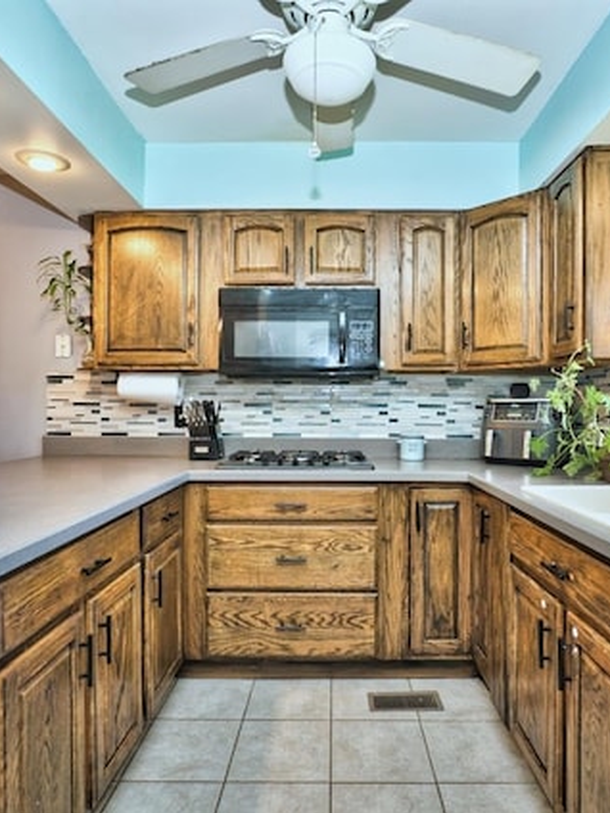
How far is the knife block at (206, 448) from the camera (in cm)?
262.7
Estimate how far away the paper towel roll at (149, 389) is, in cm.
265.2
